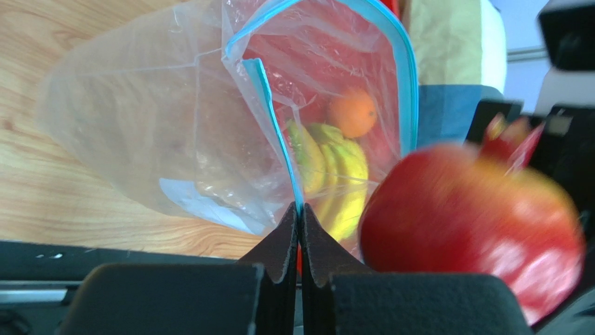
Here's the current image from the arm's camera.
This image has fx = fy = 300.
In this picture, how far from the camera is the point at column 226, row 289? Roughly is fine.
3 centimeters
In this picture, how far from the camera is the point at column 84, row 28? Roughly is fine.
25 centimeters
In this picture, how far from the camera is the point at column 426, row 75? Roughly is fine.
58 centimeters
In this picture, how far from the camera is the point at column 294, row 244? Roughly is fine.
10 centimeters
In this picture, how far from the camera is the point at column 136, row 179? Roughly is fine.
30 centimeters
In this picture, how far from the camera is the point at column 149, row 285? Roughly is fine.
3 centimeters
